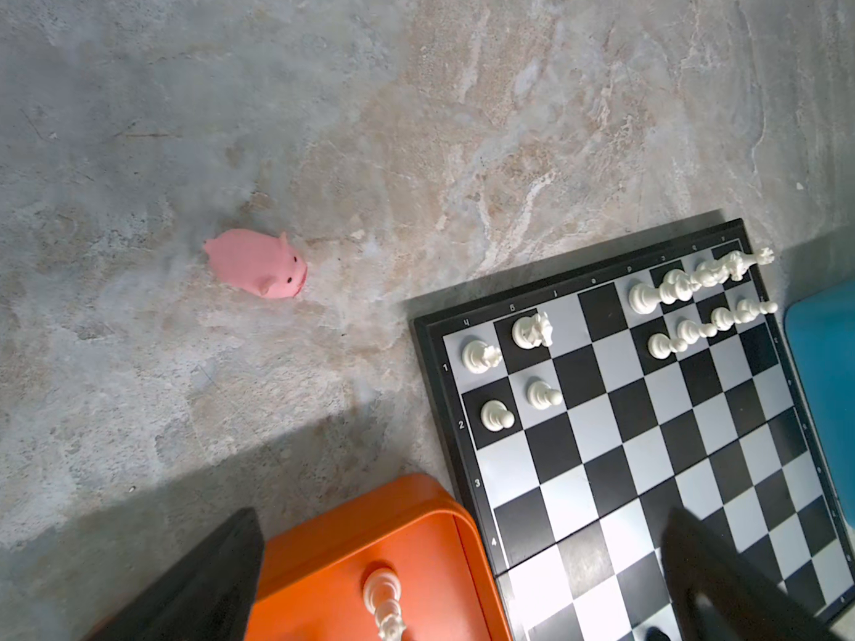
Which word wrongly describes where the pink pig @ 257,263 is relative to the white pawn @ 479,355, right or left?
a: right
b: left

a

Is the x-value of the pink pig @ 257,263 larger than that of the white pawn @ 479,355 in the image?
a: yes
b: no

b

